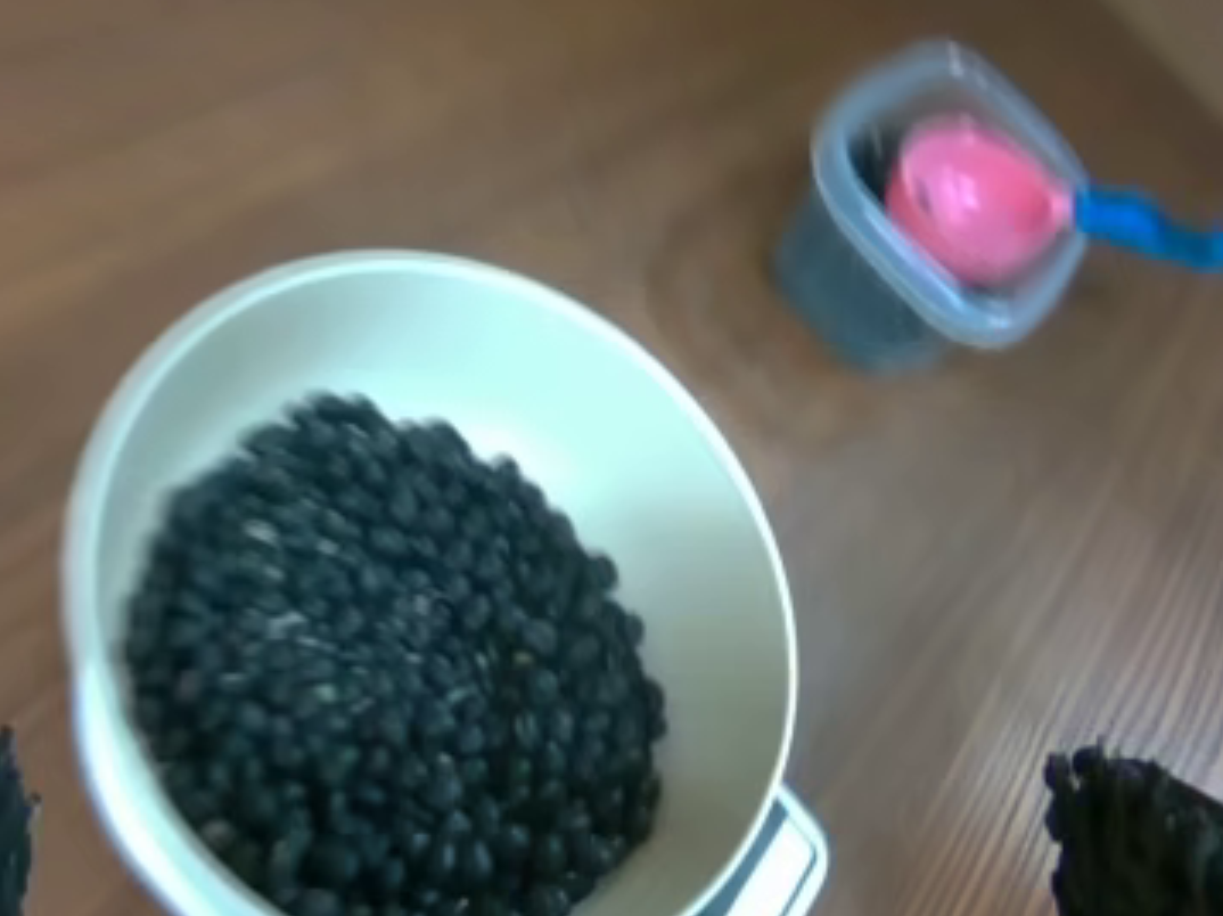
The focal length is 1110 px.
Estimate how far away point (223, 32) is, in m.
0.42
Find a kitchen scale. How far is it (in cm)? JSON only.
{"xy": [749, 907], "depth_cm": 33.2}
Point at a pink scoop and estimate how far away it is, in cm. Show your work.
Pixel: (978, 199)
Opposite edges: (902, 144), (1041, 255)
Size in the image = sqrt((1041 - 902)^2 + (255 - 144)^2) = 178 px
Real size: about 8.0 cm
Depth = focal length * real size / size in the image = 1110 * 8.0 / 178 = 49.9 cm
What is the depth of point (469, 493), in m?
0.31
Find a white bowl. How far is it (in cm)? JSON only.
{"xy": [421, 329], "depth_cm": 28.8}
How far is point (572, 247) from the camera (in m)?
0.45
